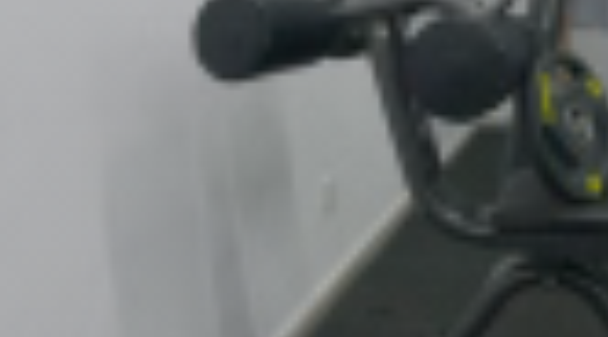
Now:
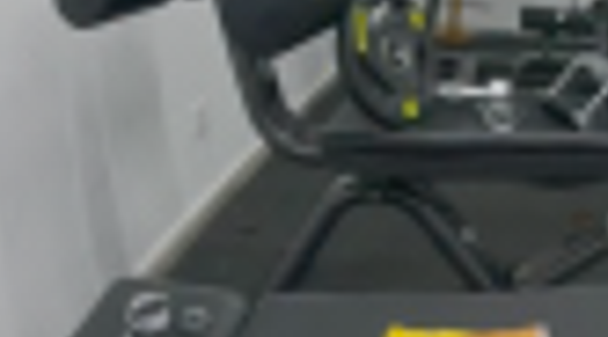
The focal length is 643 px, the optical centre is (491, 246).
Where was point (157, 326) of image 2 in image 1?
out of view
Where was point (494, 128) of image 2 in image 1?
out of view
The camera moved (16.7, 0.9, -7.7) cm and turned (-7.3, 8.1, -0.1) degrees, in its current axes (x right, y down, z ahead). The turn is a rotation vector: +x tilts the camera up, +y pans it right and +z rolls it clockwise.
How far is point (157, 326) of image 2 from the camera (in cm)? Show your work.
Match in image 1: out of view, so can't triangulate
Estimated depth ≈ 69.6 cm
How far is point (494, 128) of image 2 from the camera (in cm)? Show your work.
Match in image 1: out of view, so can't triangulate
Estimated depth ≈ 111.5 cm
